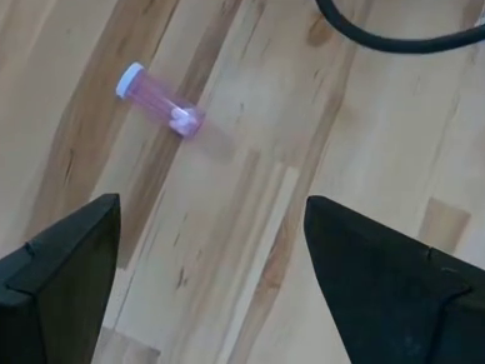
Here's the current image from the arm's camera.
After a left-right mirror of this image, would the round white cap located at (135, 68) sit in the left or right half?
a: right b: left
a
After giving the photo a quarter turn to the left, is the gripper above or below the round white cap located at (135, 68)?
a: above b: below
a
